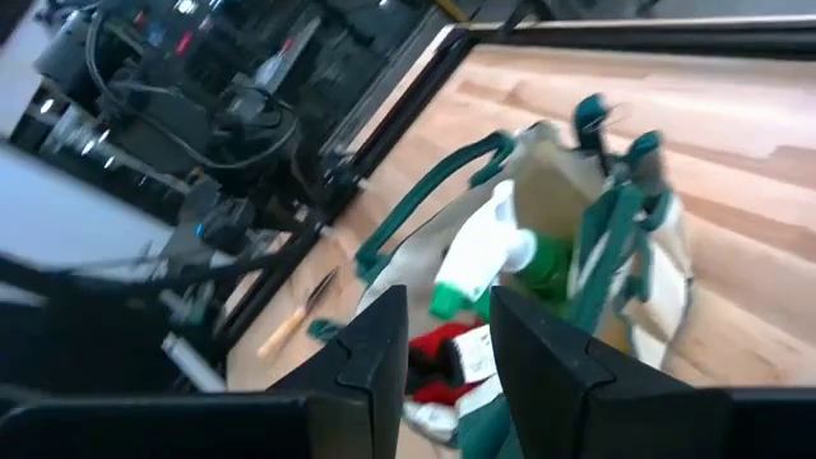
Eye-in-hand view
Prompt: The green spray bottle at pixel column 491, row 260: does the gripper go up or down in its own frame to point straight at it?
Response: Down.

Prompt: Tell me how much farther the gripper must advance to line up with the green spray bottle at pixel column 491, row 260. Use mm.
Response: About 103 mm.

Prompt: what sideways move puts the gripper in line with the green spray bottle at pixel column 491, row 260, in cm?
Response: Right 2.9 cm.

